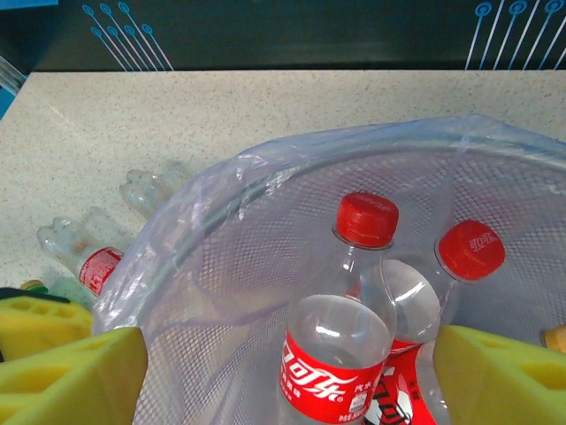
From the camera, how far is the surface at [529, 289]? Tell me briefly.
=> The surface at [529, 289] is at a depth of 19.6 cm.
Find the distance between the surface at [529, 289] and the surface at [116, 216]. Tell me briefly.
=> distance from the surface at [529, 289] to the surface at [116, 216] is roughly 52.9 cm
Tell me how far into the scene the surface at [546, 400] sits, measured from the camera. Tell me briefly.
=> In this image, the depth of the surface at [546, 400] is roughly 5.6 cm.
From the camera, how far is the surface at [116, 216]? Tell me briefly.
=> Measured from the camera, the surface at [116, 216] is 53.7 cm away.
